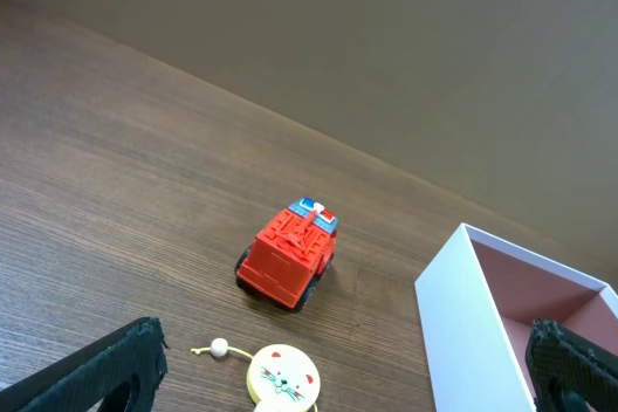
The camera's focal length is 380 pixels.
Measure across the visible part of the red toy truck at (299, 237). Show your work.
Real size ≈ 8.3 cm
Edges: (264, 294), (320, 205)
Size in the image = √((320 - 264)² + (294 - 205)²) = 105 px
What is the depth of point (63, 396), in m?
0.06
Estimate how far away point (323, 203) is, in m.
0.46
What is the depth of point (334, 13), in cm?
52.2
